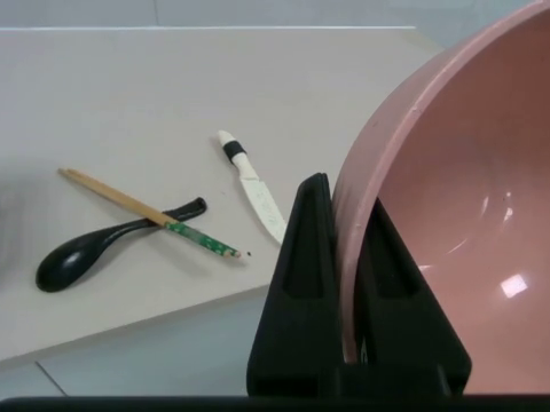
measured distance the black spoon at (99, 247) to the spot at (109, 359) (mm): 114
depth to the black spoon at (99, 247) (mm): 352
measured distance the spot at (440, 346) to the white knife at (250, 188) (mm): 391
